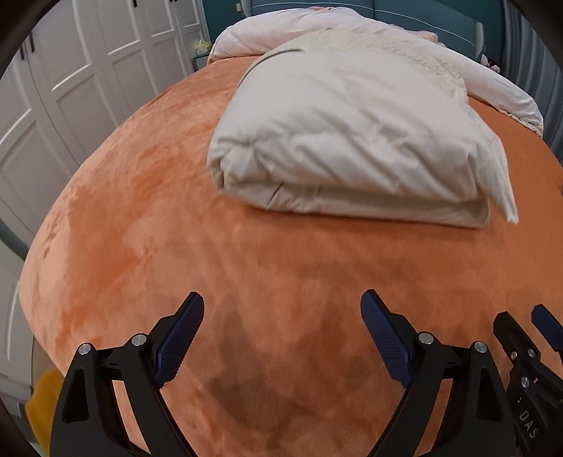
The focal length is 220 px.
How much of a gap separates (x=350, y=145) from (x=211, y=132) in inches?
10.05

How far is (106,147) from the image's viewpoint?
33.2 cm

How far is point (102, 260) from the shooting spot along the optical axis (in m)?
0.17

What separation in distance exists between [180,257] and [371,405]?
184mm

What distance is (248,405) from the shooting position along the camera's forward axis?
0.10 metres

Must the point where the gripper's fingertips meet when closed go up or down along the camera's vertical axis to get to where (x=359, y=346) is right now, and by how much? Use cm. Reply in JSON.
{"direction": "down", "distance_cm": 3.8}

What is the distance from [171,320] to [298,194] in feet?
0.39

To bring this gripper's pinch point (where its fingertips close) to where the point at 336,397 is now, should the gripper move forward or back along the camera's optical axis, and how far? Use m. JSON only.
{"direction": "back", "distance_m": 0.025}

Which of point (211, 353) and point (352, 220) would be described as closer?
point (211, 353)

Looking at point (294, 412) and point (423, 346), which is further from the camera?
point (294, 412)

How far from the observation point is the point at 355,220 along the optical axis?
18.2 centimetres

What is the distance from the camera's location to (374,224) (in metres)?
0.18

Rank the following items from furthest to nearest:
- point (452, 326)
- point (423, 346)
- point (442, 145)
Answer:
point (452, 326)
point (442, 145)
point (423, 346)

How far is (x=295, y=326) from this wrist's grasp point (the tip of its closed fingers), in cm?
2.7

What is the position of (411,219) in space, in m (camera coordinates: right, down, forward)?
(0.111, -0.014, 0.164)

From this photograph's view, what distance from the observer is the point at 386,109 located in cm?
10.2

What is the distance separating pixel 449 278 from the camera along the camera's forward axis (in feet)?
0.47

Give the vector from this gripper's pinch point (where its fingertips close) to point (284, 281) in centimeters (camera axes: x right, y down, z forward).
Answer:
(0.1, -0.3, 2.4)

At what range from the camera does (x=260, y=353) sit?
0.413ft

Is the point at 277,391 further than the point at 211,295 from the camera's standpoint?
No

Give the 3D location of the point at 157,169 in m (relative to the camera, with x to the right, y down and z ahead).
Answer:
(-0.167, -0.089, 0.247)

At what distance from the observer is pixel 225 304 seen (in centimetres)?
14.7

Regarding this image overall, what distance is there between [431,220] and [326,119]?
0.13 metres

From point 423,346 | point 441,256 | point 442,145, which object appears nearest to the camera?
point 423,346

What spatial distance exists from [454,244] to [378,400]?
0.15m

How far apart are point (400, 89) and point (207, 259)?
19.0 cm

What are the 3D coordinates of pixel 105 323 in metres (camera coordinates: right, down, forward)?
(-0.157, 0.078, 0.133)
